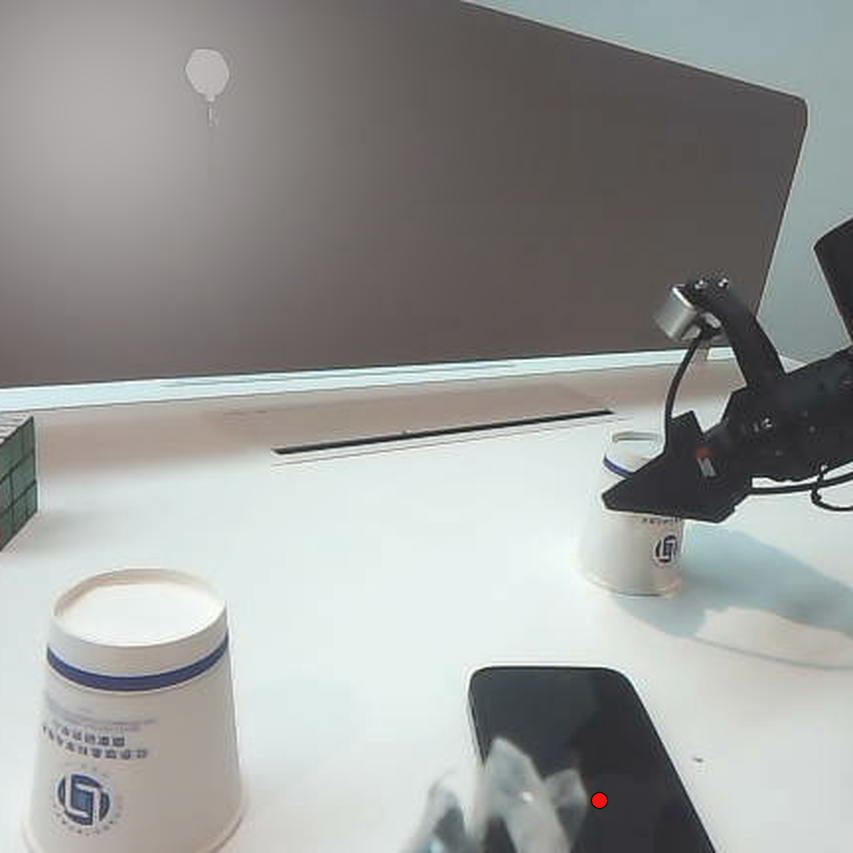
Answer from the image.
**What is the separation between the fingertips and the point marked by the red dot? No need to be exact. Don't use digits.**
Two hundred eighty millimetres

